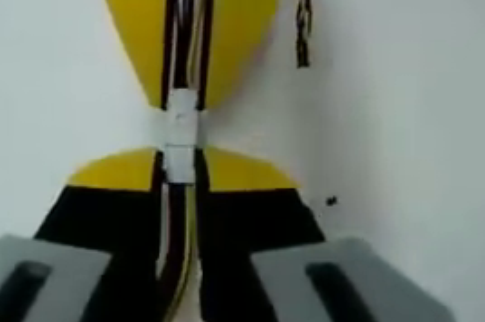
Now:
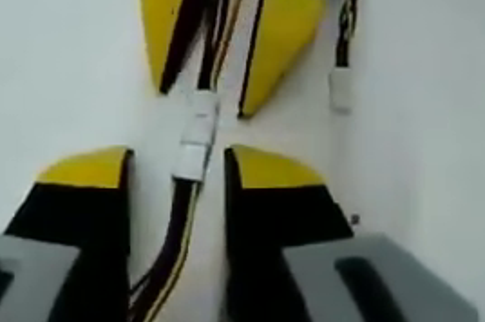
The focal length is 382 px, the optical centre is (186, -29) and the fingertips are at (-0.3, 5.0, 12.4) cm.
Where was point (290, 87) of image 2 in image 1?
[258, 84]
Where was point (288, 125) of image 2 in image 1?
[260, 119]
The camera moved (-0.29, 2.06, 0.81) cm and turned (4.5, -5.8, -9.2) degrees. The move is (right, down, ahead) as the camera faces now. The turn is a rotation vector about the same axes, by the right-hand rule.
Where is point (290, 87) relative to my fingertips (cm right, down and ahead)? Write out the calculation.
Same point in image 1: (258, 84)
Lens distortion: small
Corrected for the turn = (258, 84) rotated by (-4.5, 5.8, 9.2) degrees = (279, 134)
Disparity in y = 134 - 87 = 47 px
Pixels from centre = 134 - (-29) = 163 px
Depth = (focal length * move down - pixels from centre * move ahead) / disparity = (382 * 2.06 - 163 * 0.81) / 47 = (786.92 - 132.03) / 47 = 654.89 / 47 = 13.9 cm
Right of the camera ≈ 4.0 cm
Down from the camera ≈ 4.5 cm
Offset = (right, down, depth) - fingertips = (4.0, 4.5, 13.9) - (-0.3, 5.0, 12.4) = (4.3, -0.5, 1.5) cm
Would closing now pinch that exact spot? maybe
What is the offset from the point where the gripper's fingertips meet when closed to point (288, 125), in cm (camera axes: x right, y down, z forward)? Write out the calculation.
Same point in image 1: (260, 119)
Lens distortion: noticeable, but triangulation still works here
Corrected for the turn = (260, 119) rotated by (-4.5, 5.8, 9.2) degrees = (275, 172)
Disparity in y = 172 - 125 = 47 px
Pixels from centre = 172 - (-29) = 201 px
Depth = (focal length * move down - pixels from centre * move ahead) / disparity = (382 * 2.06 - 201 * 0.81) / 47 = (786.92 - 162.81) / 47 = 624.11 / 47 = 13.3 cm
Right of the camera ≈ 3.9 cm
Down from the camera ≈ 5.9 cm
Offset = (right, down, depth) - fingertips = (3.9, 5.9, 13.3) - (-0.3, 5.0, 12.4) = (4.2, 0.9, 0.9) cm
Would closing now pinch that exact spot? maybe
